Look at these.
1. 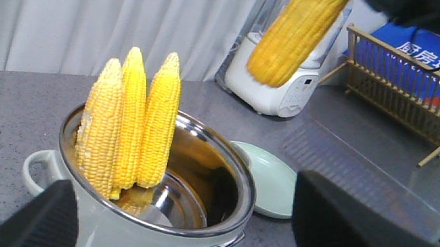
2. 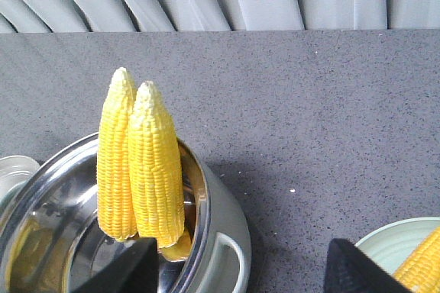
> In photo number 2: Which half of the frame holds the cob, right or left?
right
